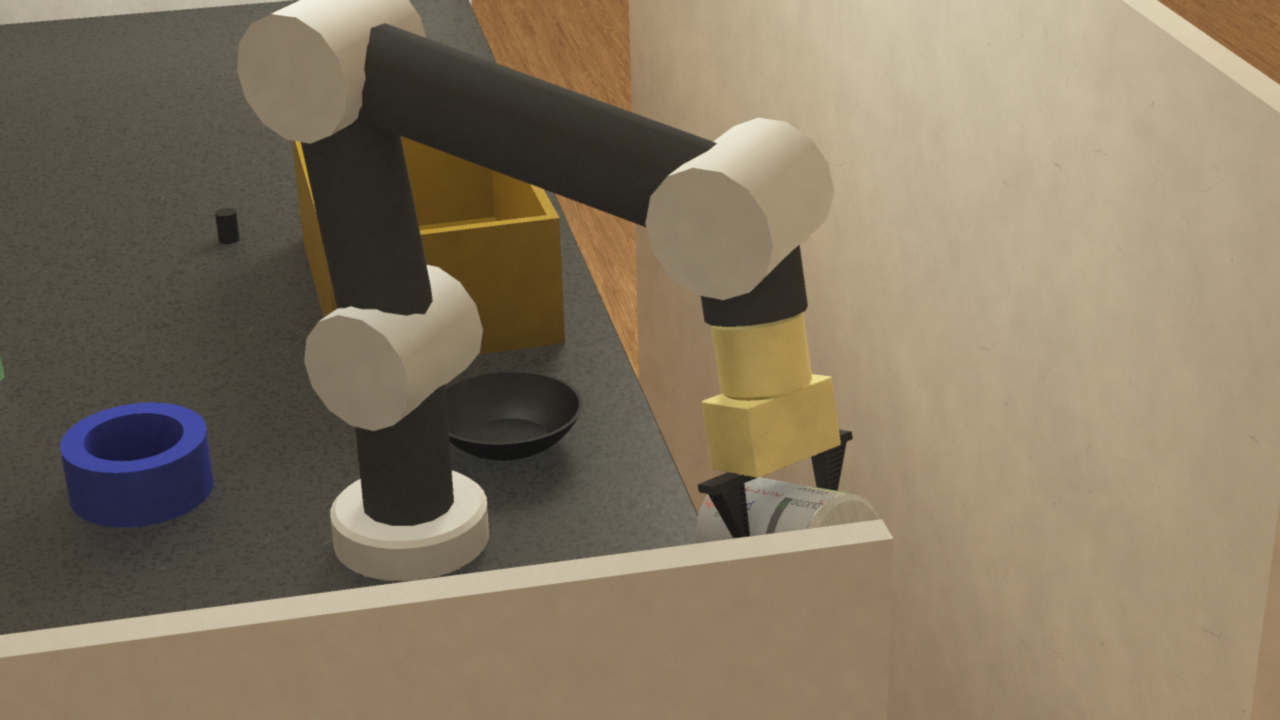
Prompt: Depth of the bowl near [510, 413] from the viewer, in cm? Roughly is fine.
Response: 170 centimetres

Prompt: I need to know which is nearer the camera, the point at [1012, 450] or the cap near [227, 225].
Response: the point at [1012, 450]

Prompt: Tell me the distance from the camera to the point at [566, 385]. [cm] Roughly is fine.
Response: 168 centimetres

